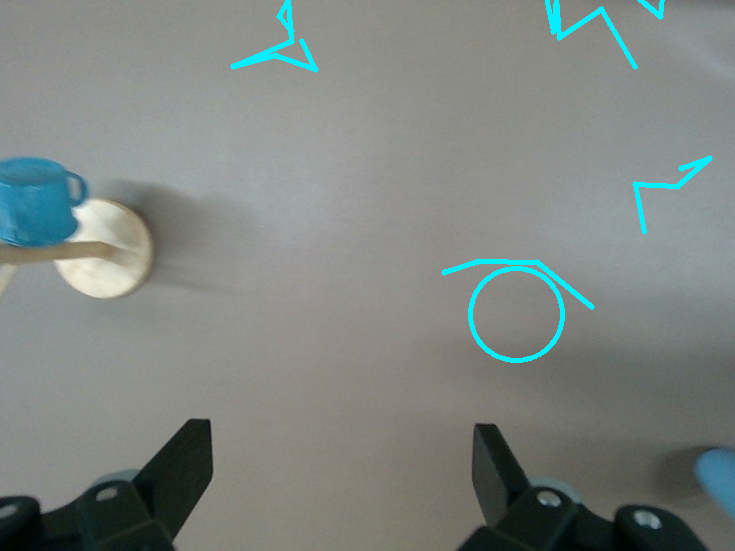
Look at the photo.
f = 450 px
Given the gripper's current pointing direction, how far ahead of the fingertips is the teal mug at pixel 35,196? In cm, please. 27.3 cm.
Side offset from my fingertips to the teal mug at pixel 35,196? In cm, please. Left 31.5 cm.
